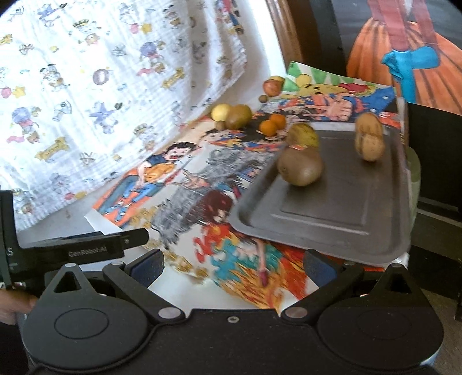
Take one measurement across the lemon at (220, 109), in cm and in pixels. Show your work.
Real size ≈ 5.3 cm
Opposite edges: (216, 122), (223, 103)
Size in the image = √((223 - 216)² + (122 - 103)²) = 20 px
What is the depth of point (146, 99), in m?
0.405
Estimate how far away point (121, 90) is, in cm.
35.7
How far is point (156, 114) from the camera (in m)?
0.434
